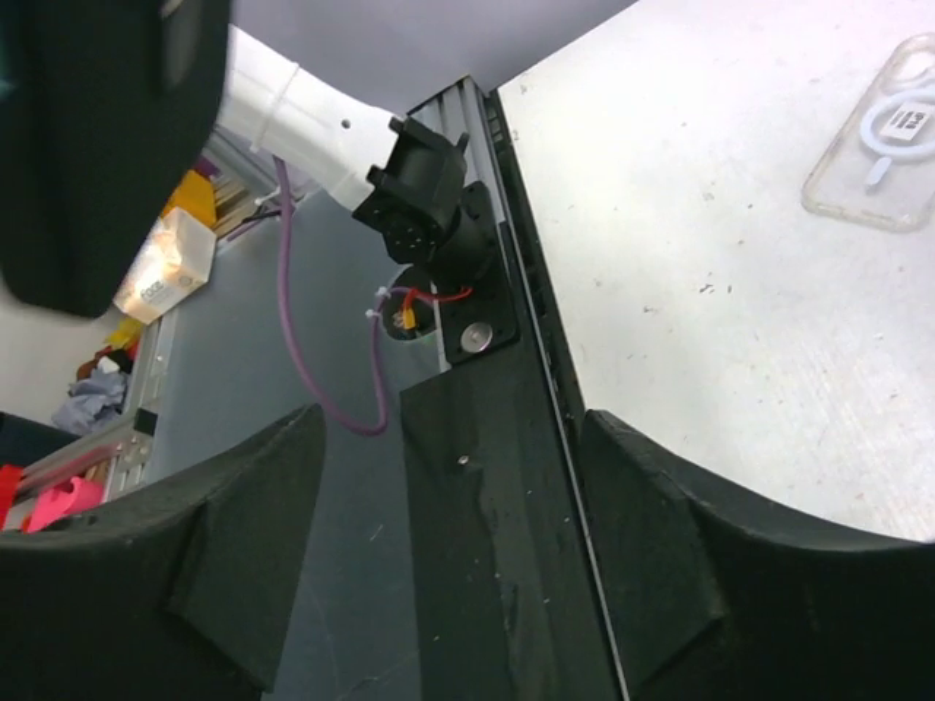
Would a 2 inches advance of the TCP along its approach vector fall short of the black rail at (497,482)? yes
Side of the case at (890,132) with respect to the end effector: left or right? right
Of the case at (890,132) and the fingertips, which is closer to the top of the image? the case at (890,132)
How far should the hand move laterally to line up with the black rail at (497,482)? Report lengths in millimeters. right by 27 millimeters
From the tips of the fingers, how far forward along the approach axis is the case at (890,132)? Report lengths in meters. about 0.28 meters
